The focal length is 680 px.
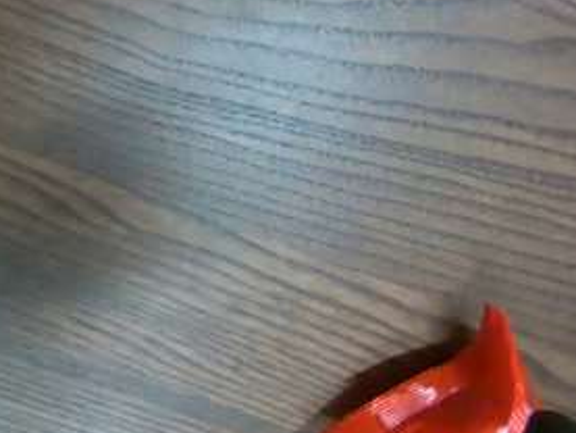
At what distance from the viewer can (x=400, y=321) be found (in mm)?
299

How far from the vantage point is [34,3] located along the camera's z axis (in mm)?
230

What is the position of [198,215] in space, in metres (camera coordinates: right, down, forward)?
(-0.036, 0.000, 0.264)

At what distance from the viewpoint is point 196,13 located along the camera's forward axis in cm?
24.8

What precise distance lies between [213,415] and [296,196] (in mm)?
98

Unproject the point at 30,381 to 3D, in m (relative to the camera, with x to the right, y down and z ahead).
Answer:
(-0.103, 0.067, 0.258)

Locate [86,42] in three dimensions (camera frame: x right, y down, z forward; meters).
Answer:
(-0.074, -0.064, 0.239)

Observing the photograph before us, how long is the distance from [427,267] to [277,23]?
11.8 cm

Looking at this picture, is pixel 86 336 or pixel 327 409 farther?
pixel 327 409

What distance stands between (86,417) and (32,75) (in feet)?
0.456

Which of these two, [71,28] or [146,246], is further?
[146,246]

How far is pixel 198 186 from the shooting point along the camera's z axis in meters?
0.262

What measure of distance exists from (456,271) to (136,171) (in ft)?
0.462

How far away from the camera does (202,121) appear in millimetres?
257

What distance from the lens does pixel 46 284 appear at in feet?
0.827

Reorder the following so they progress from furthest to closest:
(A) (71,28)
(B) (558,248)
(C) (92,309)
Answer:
(B) (558,248), (C) (92,309), (A) (71,28)

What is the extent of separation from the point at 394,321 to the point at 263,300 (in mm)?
58

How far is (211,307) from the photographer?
0.274m

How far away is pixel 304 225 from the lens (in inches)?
10.94

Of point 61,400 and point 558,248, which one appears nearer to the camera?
point 61,400

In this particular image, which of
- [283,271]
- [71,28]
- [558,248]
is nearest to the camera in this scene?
[71,28]

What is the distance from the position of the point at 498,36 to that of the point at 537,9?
1.9cm

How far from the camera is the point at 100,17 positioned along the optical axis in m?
0.238
